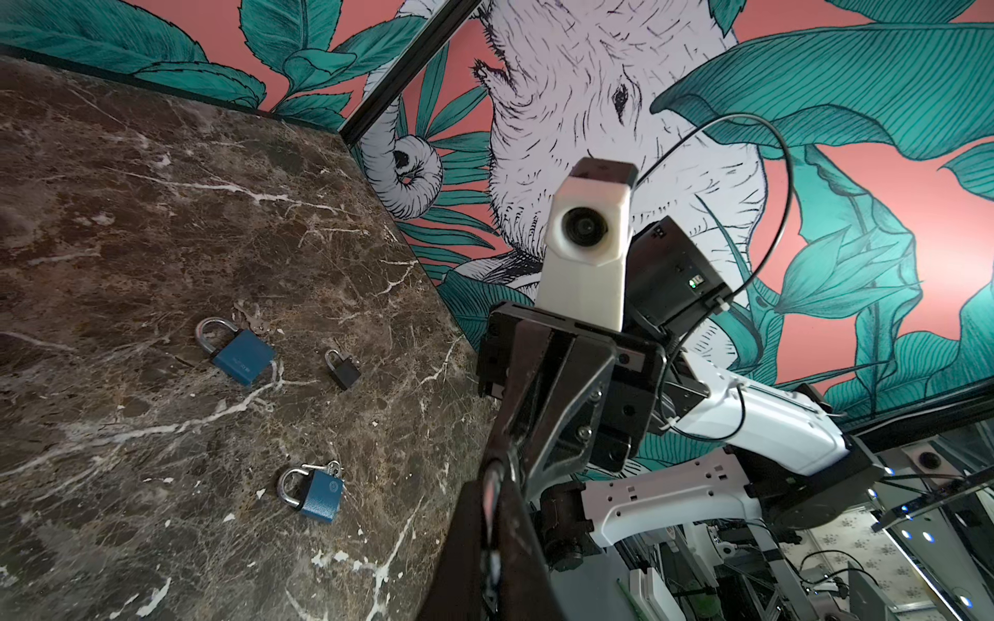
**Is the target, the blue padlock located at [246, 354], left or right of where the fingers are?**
From what I can see, left.

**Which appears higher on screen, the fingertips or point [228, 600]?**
In the shot, the fingertips appear higher than point [228, 600].

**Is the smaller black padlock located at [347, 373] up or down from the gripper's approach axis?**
Shift down.

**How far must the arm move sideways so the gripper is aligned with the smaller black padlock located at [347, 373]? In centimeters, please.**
Estimate: 17.3 centimeters left.

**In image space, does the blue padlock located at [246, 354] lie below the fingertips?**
No.

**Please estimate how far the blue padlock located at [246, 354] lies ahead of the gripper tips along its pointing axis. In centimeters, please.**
Roughly 23.3 centimeters.

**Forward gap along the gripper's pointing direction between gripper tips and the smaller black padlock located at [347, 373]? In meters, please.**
Close to 0.299 meters.

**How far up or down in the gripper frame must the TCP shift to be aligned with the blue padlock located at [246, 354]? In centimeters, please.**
Move 11.7 centimeters down.

